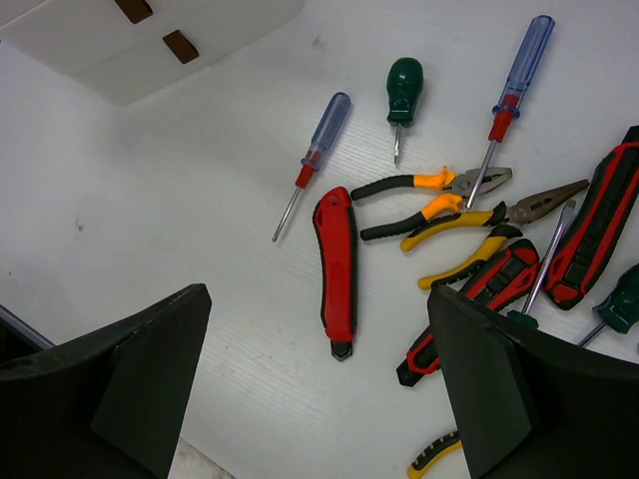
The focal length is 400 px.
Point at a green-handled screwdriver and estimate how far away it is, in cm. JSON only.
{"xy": [404, 84], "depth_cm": 35.4}
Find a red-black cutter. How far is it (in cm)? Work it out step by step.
Position in the image: (333, 217)
Edges: (331, 189), (346, 358)
Span in pixels = √((346 − 331)² + (358 − 189)²) = 170 px
Real span ≈ 15.6 cm
Distance = focal length × real span ÷ span in pixels = 400 × 15.6 ÷ 170 = 36.7 cm
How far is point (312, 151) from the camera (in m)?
0.386
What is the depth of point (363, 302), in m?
0.366
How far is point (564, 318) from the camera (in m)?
0.317
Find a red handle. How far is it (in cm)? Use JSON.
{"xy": [586, 246], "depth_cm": 30.6}
